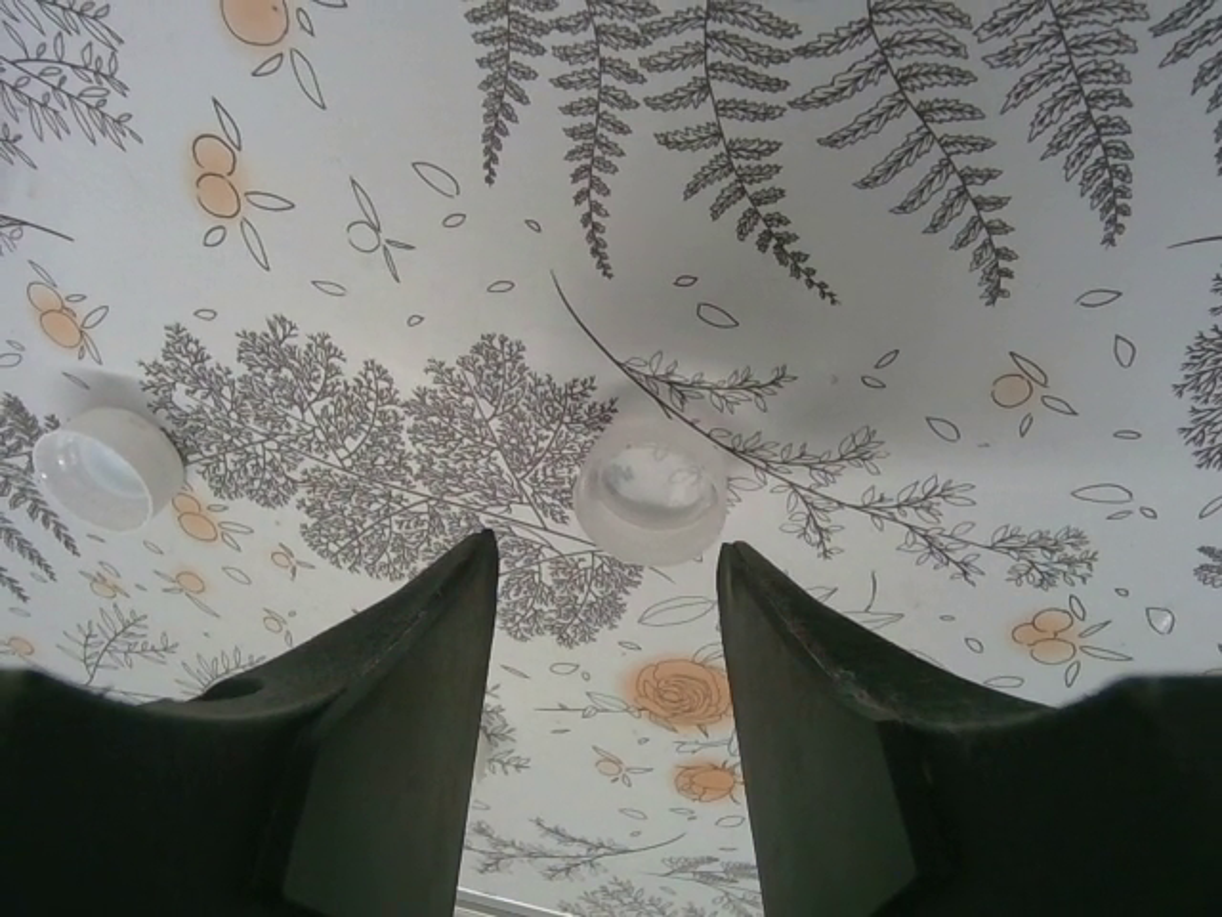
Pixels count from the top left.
Query: How much jaw opening does the whitish round plastic screw cap seen at (x=652, y=486) require, in millimetres?
Result: 35 mm
Query: Could you estimate how far the whitish round plastic screw cap seen at (x=652, y=486) is from the camera, in millimetres?
Result: 172 mm
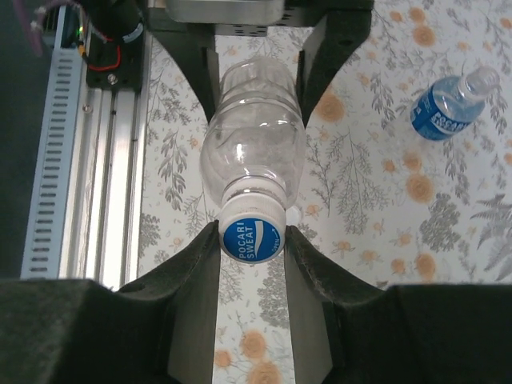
Query: How much jaw opening does the small white cap seen at (x=251, y=216) require, in millimetres?
Result: 30 mm
Query: Could you estimate how far the small white cap seen at (x=251, y=216) is from the camera, in millimetres?
Result: 135 mm
